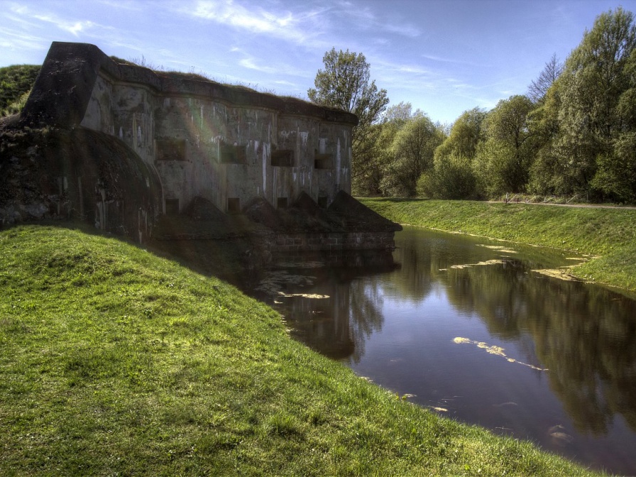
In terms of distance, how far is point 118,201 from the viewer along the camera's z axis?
13110 millimetres

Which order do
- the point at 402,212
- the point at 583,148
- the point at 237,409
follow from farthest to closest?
1. the point at 402,212
2. the point at 583,148
3. the point at 237,409

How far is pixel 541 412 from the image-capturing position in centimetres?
786

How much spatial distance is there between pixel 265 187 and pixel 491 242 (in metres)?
15.2

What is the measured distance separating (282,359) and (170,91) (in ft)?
47.9

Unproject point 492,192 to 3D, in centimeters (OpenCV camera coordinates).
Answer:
(1656, -436, 4510)

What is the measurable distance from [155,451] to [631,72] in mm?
35372

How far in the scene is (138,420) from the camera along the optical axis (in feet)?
16.6

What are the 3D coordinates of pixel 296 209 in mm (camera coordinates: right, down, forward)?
(-1118, -1525, 24533)

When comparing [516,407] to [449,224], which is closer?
[516,407]

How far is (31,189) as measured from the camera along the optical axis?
11088mm

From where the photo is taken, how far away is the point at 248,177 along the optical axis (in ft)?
71.9

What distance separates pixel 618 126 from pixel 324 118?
19745mm

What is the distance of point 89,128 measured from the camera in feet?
46.3

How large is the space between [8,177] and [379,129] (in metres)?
39.5

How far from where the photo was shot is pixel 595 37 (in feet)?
109

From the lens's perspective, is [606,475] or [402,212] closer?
[606,475]

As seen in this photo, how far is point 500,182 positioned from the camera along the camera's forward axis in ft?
145

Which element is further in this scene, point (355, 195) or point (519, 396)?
point (355, 195)

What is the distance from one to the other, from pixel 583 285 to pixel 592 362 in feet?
25.9

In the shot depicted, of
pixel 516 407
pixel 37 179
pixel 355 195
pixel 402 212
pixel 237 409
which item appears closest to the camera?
pixel 237 409

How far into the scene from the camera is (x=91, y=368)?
233 inches

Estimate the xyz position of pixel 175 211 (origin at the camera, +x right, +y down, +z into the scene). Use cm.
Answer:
(-579, -109, 1934)
